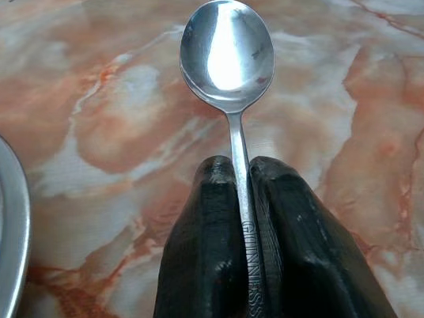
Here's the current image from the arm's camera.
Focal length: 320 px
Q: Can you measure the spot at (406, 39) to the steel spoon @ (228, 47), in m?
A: approximately 0.175m
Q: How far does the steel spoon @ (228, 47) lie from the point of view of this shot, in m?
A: approximately 0.140m
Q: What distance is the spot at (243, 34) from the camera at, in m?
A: approximately 0.141m
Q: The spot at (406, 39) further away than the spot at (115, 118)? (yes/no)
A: yes
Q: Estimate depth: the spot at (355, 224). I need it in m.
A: approximately 0.140m
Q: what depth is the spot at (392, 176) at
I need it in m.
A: approximately 0.155m
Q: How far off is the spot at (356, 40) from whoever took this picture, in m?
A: approximately 0.239m
